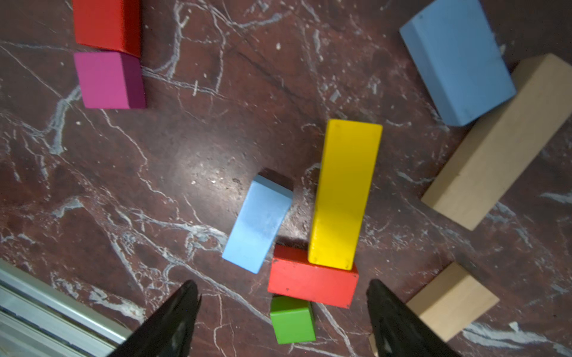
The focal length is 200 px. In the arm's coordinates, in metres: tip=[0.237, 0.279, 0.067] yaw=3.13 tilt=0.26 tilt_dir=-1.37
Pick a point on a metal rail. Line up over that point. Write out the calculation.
Metal rail: at (46, 308)
Spot straight below the gripper: (287, 230)
Gap right in the image ≈ -0.230 m
Gap up in the image ≈ -0.089 m
Image right, in the arm's axes = (cos(yaw), sin(yaw)) = (cos(3.13), sin(3.13)) = (-1.000, 0.012)
Image up, in the arm's axes = (-sin(yaw), cos(yaw)) = (-0.012, -1.000)
Move = gap right × image right + gap up × image up = -0.230 × (-1.000, 0.012) + (-0.089) × (-0.012, -1.000) = (0.231, 0.086) m
Goal = tip + move = (0.237, 0.279) + (0.231, 0.086) = (0.468, 0.365) m
Distance to move = √(0.231² + 0.086²) = 0.246 m
Lined up before moving (within 0.02 m)? 0.246 ≥ 0.02, so no
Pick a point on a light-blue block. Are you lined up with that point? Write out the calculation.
Light-blue block: at (257, 225)
Spot straight below the gripper: (287, 230)
Gap right in the image ≈ -0.020 m
Gap up in the image ≈ 0.011 m
Image right, in the arm's axes = (cos(yaw), sin(yaw)) = (cos(3.13), sin(3.13)) = (-1.000, 0.012)
Image up, in the arm's axes = (-sin(yaw), cos(yaw)) = (-0.012, -1.000)
Move = gap right × image right + gap up × image up = -0.020 × (-1.000, 0.012) + 0.011 × (-0.012, -1.000) = (0.020, -0.011) m
Goal = tip + move = (0.237, 0.279) + (0.020, -0.011) = (0.257, 0.268) m
Distance to move = √(0.020² + (-0.011)²) = 0.023 m
Lined up (within 0.02 m)? 0.023 ≥ 0.02, so no
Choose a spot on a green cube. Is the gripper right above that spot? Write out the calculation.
Green cube: at (292, 320)
Spot straight below the gripper: (287, 230)
Gap right in the image ≈ 0.005 m
Gap up in the image ≈ -0.063 m
Image right, in the arm's axes = (cos(yaw), sin(yaw)) = (cos(3.13), sin(3.13)) = (-1.000, 0.012)
Image up, in the arm's axes = (-sin(yaw), cos(yaw)) = (-0.012, -1.000)
Move = gap right × image right + gap up × image up = 0.005 × (-1.000, 0.012) + (-0.063) × (-0.012, -1.000) = (-0.004, 0.063) m
Goal = tip + move = (0.237, 0.279) + (-0.004, 0.063) = (0.233, 0.342) m
Distance to move = √((-0.004)² + 0.063²) = 0.063 m
Lined up (within 0.02 m)? 0.063 ≥ 0.02, so no
